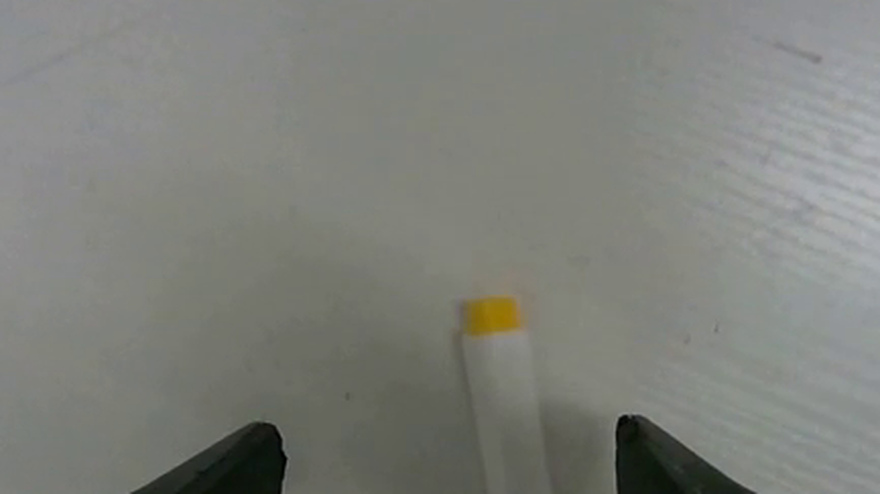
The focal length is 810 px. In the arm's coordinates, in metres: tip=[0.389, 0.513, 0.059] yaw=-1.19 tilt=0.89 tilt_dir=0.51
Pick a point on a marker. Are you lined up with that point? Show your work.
Marker: pixel (496, 346)
Going straight down, the gripper lands at: (466, 426)
Error right in the picture: about 0.007 m
Error up in the picture: about 0.017 m
Picture right, in the arm's axes = (cos(yaw), sin(yaw)) = (cos(-1.19), sin(-1.19)) = (0.372, -0.928)
Picture up, in the arm's axes = (-sin(yaw), cos(yaw)) = (0.928, 0.372)
Move = error right * picture right + error up * picture up = 0.007 * (0.372, -0.928) + 0.017 * (0.928, 0.372) = (0.018, 0.000) m
Target = tip + move = (0.389, 0.513) + (0.018, 0.000) = (0.407, 0.513) m
Length of the move = sqrt(0.018^2 + 0.000^2) = 0.018 m
Lined up (within 0.02 m)? 0.018 < 0.02, so yes
